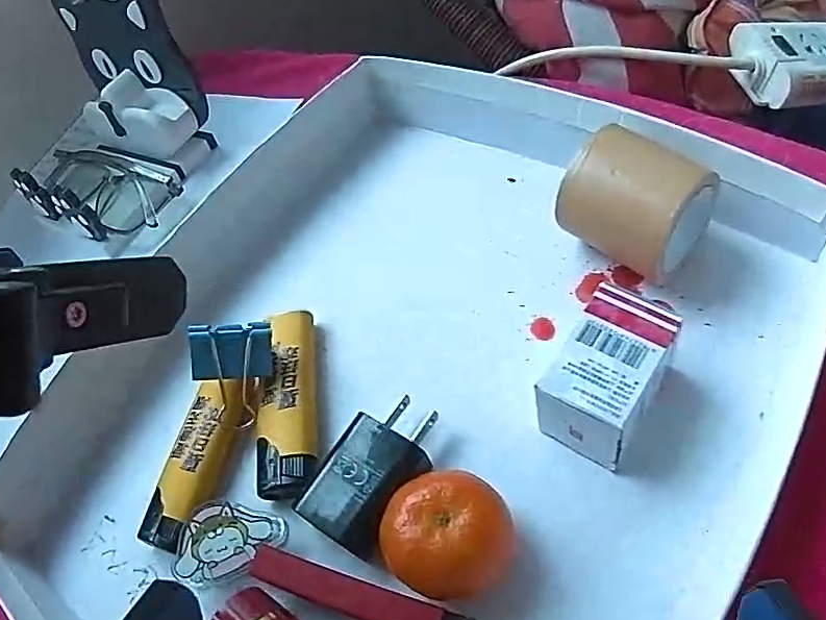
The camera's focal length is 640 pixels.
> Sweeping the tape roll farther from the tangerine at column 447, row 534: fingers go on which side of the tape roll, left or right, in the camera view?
left
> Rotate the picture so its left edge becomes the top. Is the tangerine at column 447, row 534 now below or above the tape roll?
above
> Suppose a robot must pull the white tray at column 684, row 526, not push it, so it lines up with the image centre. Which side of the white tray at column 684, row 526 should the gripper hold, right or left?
left
